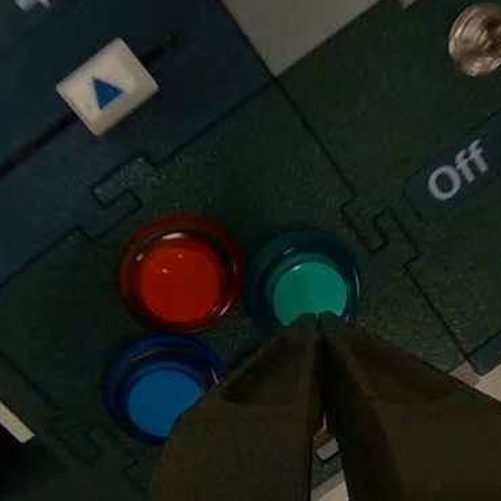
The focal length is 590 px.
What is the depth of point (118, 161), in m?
0.146
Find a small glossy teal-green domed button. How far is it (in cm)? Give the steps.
Position in the image: (312, 290)
Edges: (272, 297), (345, 284)
Apparent size = sqrt((345 - 272)^2 + (297 - 284)^2) = 74 px
Actual size: about 2.0 cm
Depth = focal length * actual size / apparent size = 590 * 2.0 / 74 = 15.9 cm
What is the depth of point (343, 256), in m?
0.158
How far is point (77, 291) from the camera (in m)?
0.153
